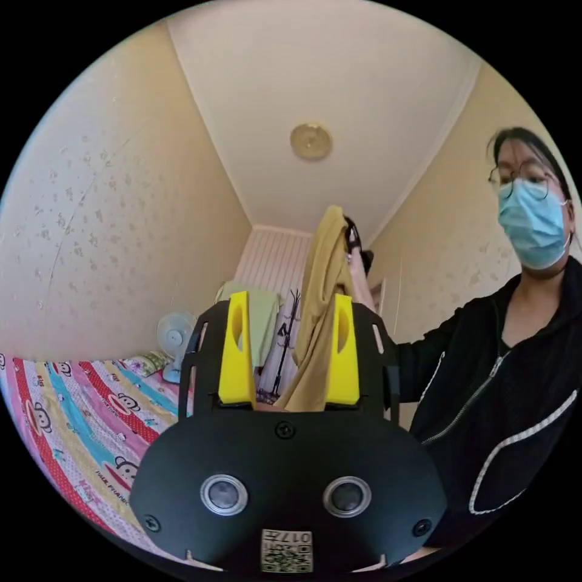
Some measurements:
(1) Depth of pixel 262,424 from the viewer? No need to be exact. Write numbers in words.
Solution: five centimetres
